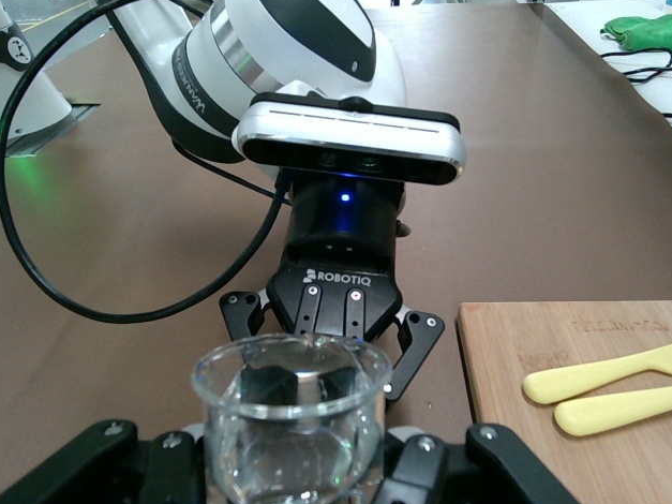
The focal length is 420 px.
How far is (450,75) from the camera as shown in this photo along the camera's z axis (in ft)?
2.48

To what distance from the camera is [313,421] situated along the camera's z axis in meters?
0.11

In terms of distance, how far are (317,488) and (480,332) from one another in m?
0.25

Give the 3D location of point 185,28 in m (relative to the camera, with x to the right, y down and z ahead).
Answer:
(-0.124, -0.185, 0.342)

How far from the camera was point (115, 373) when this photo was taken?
0.34 m

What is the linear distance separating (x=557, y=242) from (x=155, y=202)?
0.46m

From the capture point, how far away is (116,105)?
76.5 centimetres

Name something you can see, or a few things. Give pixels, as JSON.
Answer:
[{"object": "beaker", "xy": [287, 423]}]

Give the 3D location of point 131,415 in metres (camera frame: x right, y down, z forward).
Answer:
(-0.154, 0.123, 0.311)

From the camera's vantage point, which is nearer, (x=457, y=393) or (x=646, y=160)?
(x=457, y=393)

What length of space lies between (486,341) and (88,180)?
21.65 inches

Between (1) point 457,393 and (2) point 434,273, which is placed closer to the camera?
(1) point 457,393

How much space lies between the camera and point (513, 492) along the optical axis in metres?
0.09

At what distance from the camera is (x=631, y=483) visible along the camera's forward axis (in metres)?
0.24

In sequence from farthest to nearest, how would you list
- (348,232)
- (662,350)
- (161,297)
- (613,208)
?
1. (613,208)
2. (161,297)
3. (662,350)
4. (348,232)

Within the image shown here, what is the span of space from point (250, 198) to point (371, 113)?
1.073 ft

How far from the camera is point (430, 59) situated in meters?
0.82

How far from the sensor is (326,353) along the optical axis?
14.3 cm
